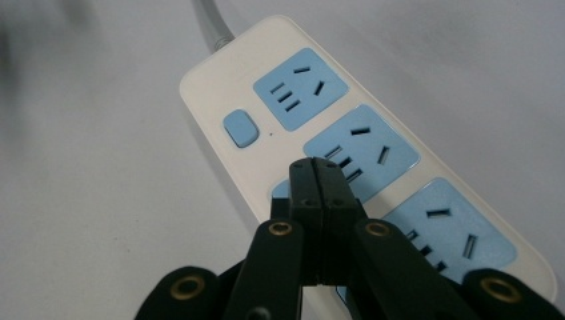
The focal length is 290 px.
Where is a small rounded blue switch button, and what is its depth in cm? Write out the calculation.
Location: (240, 126)
Edges: (230, 135), (252, 120)
Size in pixels = √((252 − 230)² + (135 − 120)²) = 27 px
Actual size ≈ 1.2 cm
Distance from the camera = focal length × actual size ÷ size in pixels = 290 × 1.2 ÷ 27 = 12.9 cm
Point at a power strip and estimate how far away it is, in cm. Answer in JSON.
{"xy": [281, 108], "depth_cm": 13.1}
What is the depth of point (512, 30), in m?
0.15
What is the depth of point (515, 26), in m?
0.15
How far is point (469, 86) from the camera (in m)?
0.15
